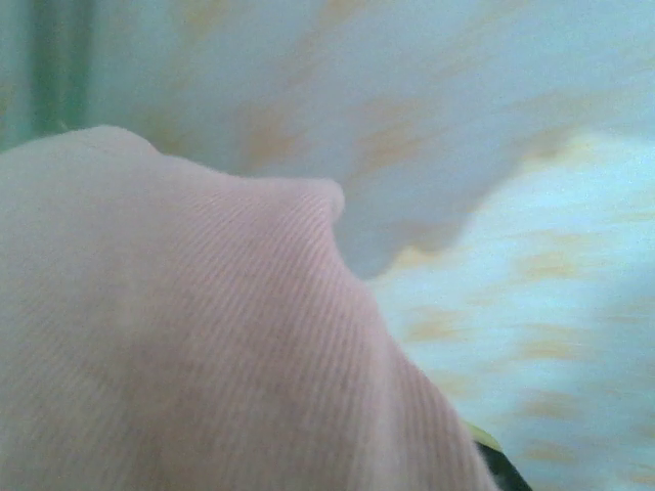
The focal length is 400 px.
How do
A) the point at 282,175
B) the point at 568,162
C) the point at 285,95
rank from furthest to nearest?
1. the point at 282,175
2. the point at 285,95
3. the point at 568,162

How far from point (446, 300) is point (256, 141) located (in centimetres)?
19.9

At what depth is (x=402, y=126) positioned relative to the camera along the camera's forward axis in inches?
9.93

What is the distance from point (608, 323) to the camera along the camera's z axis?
297mm

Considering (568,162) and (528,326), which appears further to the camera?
(528,326)

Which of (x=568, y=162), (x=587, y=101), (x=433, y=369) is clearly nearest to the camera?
(x=587, y=101)

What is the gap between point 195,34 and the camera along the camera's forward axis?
0.851 feet

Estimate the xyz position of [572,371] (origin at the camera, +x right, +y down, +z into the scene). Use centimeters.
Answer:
(21.4, 10.7, 34.1)

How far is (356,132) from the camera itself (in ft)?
0.871

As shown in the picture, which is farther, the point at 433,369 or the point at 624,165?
the point at 433,369

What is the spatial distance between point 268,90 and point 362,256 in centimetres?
14.9

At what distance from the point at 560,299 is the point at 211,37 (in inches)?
12.03

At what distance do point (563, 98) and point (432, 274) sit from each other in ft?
0.510

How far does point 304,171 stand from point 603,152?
18.7 cm

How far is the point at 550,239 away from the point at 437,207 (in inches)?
3.03

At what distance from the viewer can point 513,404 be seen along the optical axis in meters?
0.398

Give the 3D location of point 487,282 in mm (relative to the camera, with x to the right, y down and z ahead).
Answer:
(127, 28, 310)

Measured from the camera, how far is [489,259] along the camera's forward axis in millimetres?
295

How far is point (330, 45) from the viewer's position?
0.235 metres

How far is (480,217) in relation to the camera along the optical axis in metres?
0.275

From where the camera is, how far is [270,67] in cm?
25.6

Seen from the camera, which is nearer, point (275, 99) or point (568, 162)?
point (568, 162)

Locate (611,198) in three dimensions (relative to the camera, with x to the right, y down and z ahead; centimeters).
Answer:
(17.2, -2.8, 23.7)
